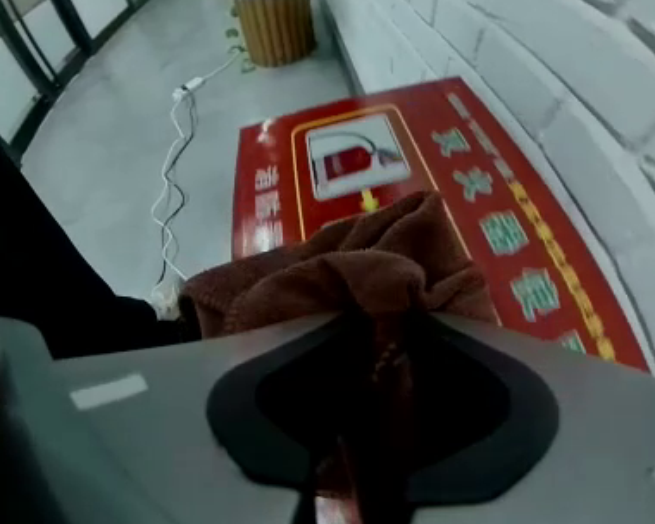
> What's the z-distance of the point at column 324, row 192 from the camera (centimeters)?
Maybe 14.7 centimeters.
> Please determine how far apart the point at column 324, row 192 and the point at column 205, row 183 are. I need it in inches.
About 35.8 inches.
